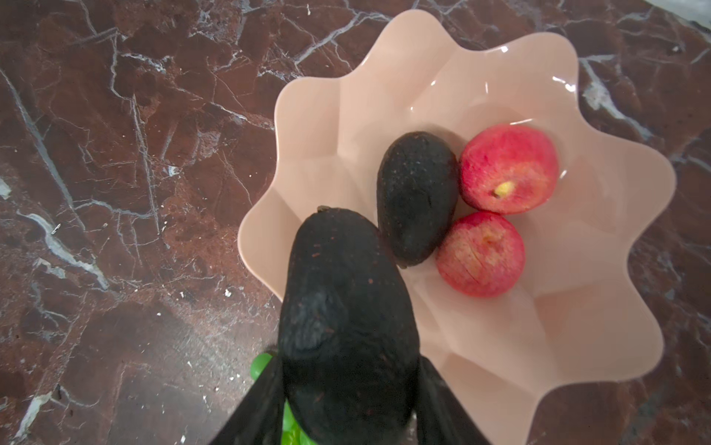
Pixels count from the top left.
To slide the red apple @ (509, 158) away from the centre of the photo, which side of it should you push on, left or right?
left

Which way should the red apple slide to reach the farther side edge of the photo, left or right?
left

